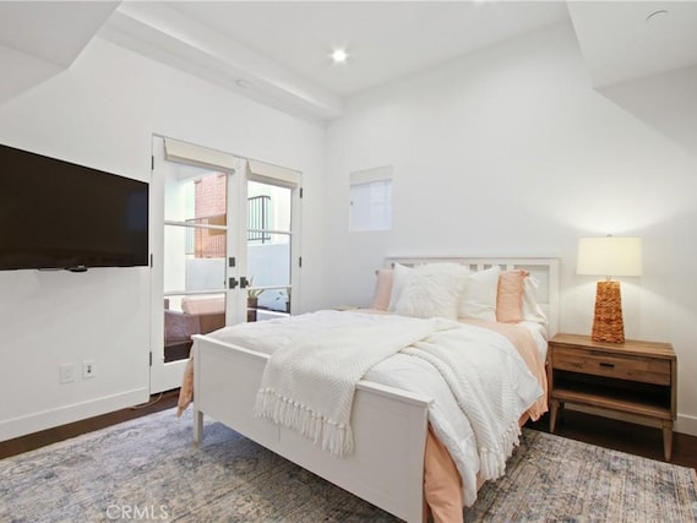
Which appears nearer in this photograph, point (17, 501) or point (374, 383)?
point (374, 383)

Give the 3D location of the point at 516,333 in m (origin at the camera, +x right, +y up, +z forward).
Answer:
(1.06, -0.45, 2.32)

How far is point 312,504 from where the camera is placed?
1756 millimetres

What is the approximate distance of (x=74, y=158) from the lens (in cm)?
271

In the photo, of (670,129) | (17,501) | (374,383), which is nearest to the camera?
(374,383)

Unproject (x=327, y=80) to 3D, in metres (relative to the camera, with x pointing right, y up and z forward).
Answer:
(-0.22, 1.95, 4.04)

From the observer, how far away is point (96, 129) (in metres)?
2.82

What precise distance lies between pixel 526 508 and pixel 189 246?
3.12 metres

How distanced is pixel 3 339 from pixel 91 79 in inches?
74.1

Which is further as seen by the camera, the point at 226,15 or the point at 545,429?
the point at 226,15

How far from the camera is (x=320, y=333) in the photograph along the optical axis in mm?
2078

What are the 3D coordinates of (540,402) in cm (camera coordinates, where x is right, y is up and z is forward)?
(116, -85, 221)

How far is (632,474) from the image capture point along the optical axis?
1951 mm

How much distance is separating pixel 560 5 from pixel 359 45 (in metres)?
1.62

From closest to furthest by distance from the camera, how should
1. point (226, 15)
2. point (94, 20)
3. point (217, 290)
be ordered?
1. point (94, 20)
2. point (226, 15)
3. point (217, 290)

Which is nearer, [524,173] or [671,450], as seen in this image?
[671,450]

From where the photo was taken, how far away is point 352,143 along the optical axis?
14.4ft

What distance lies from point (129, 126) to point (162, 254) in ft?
3.38

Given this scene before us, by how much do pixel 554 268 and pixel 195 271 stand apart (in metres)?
3.07

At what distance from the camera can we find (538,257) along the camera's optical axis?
3.00 m

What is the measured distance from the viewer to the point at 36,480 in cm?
197

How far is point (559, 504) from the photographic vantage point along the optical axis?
1722 mm

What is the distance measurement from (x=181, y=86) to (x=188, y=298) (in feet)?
6.11
